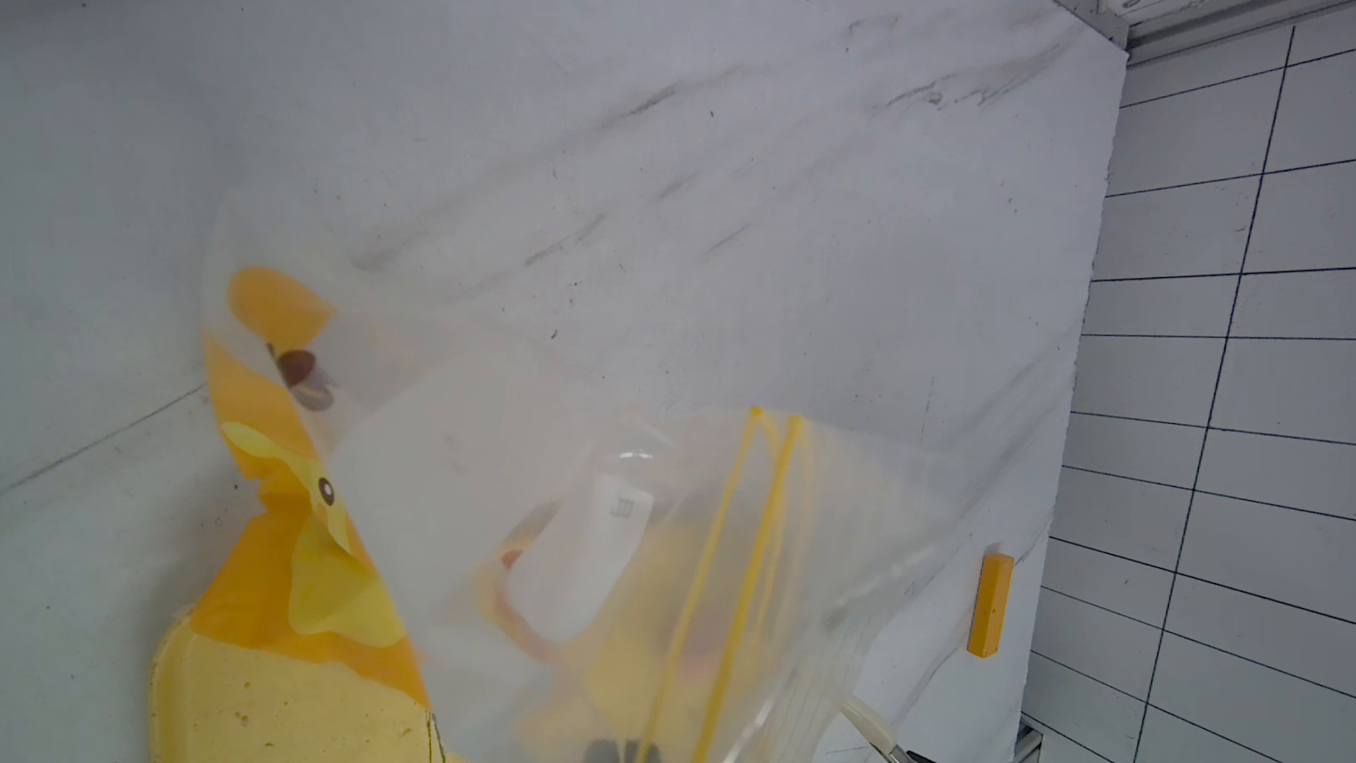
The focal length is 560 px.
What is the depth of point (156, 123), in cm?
16.7
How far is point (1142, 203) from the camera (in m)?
0.561
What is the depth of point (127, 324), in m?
0.170
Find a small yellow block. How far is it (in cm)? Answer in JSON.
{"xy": [996, 565], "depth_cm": 52.1}
